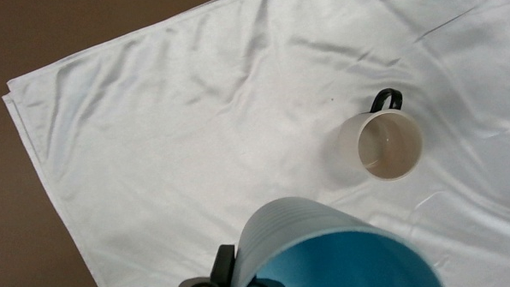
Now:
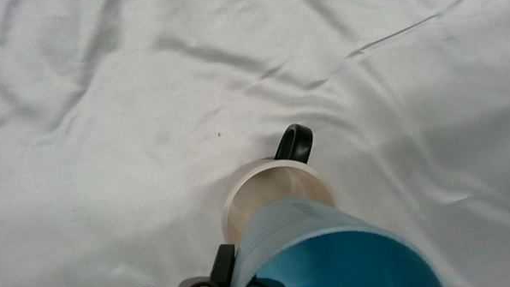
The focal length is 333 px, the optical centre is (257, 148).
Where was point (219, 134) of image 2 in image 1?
[332, 99]
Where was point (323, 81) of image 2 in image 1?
[397, 60]
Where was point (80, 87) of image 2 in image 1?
[243, 74]
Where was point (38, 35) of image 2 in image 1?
[216, 41]
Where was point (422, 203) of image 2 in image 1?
[467, 139]
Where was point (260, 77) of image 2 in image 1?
[357, 59]
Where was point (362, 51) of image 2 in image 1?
[423, 37]
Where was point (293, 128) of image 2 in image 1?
[387, 91]
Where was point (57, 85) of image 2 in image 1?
[230, 73]
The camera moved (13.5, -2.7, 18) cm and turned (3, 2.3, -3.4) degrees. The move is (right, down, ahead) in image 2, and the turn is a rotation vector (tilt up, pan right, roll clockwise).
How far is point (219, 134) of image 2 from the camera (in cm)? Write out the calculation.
Same point in image 1: (332, 99)
Lens distortion: small
With the camera's turn undone = (332, 99) rotated by (-3, -2.3, 3.4) degrees = (320, 121)
Parallax in x = 320 - 219 = 101 px
Pixels from centre = 320 - 257 = 63 px
Depth = (focal length · move right - pixels from centre · move ahead) / parallax = (333 · 13.5 - 63 · 18) / 101 = (4495.5 - 1134) / 101 = 3361.5 / 101 = 33.3 cm
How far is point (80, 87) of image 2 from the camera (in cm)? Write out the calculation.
Same point in image 1: (243, 74)
Lens distortion: small
With the camera's turn undone = (243, 74) rotated by (-3, -2.3, 3.4) degrees = (234, 91)
Parallax in x = 234 - 80 = 154 px
Pixels from centre = 234 - 257 = -23 px
Depth = (focal length · move right - pixels from centre · move ahead) / parallax = (333 · 13.5 - (-23) · 18) / 154 = (4495.5 - (-414)) / 154 = 4909.5 / 154 = 31.9 cm
